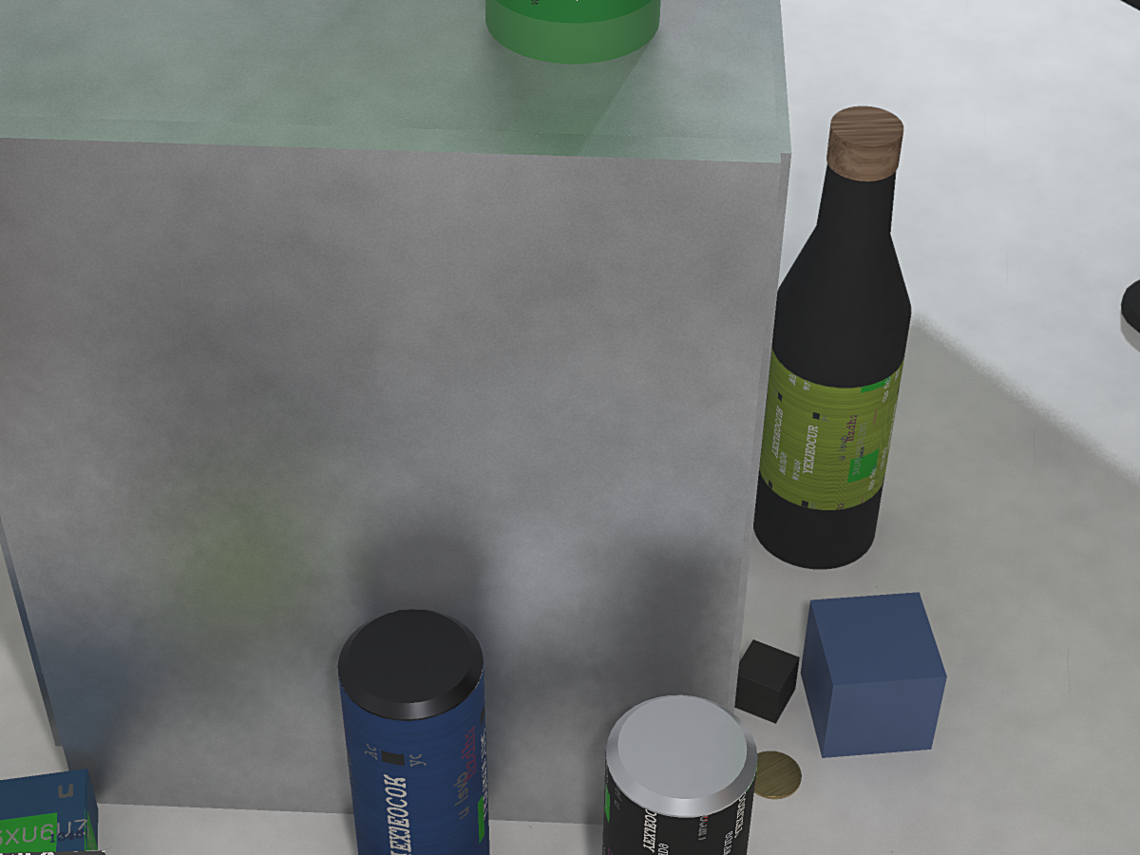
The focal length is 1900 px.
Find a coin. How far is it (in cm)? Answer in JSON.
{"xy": [776, 775], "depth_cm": 81.8}
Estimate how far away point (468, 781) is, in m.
0.71
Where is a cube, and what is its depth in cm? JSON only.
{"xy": [766, 680], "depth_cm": 83.0}
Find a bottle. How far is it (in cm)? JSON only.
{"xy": [836, 358], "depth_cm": 82.4}
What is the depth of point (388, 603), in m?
0.71
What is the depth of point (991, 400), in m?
1.00
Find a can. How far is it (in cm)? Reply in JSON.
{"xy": [416, 735], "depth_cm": 68.2}
